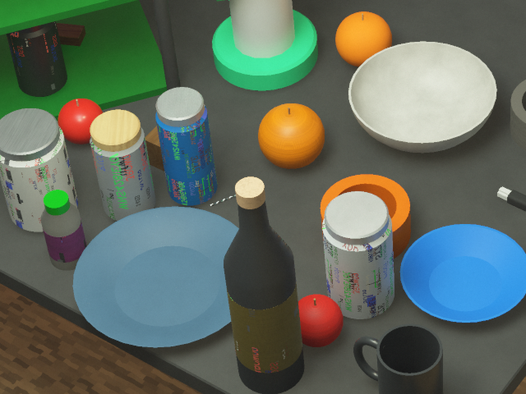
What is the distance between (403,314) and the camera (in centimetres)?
210.8

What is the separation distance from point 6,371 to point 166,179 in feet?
2.571

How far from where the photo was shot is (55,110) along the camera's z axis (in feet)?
7.802

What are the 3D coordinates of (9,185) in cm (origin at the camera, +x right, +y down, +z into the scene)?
(-30.8, -1.3, 218.9)

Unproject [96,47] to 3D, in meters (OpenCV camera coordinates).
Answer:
(-0.227, -0.204, 2.458)

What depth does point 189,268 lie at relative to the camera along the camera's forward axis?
2.179 m

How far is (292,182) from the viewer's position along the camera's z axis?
2269mm

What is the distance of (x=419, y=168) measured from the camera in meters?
2.269

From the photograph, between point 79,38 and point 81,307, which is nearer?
point 81,307

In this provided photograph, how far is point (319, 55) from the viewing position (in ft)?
7.968

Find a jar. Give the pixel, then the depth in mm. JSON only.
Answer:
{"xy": [122, 163], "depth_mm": 2162}

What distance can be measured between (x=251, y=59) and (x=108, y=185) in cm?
30.4

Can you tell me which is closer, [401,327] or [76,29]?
[401,327]

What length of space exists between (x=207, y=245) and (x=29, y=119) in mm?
263

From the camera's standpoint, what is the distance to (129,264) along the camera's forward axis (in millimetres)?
2190

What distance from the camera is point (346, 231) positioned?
6.593 ft

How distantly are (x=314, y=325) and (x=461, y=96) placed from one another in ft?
1.469

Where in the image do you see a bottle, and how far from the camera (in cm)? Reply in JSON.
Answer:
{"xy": [262, 298], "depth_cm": 192.0}

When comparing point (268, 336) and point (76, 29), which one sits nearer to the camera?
point (268, 336)
